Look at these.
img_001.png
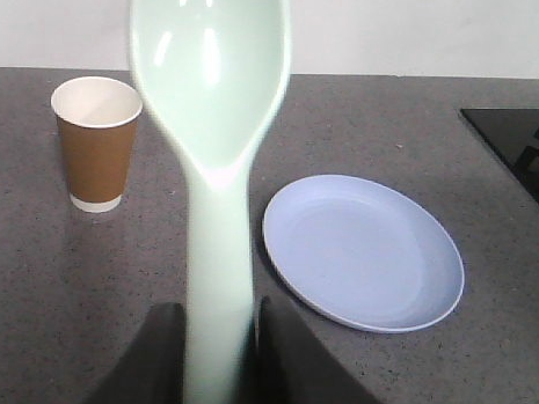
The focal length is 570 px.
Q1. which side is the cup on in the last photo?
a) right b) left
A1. b)

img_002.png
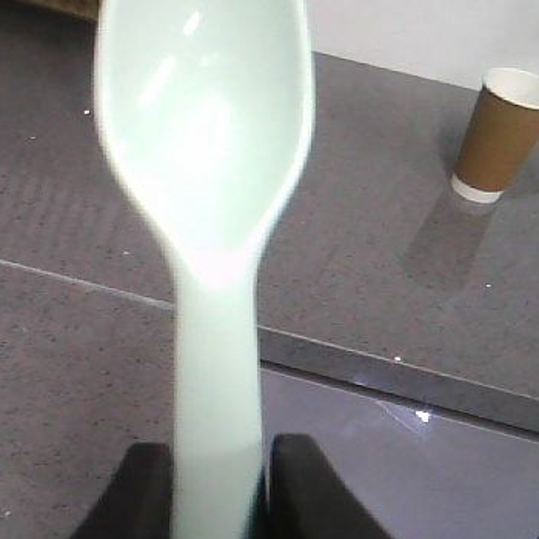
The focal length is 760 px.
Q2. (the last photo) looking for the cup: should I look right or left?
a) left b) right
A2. b)

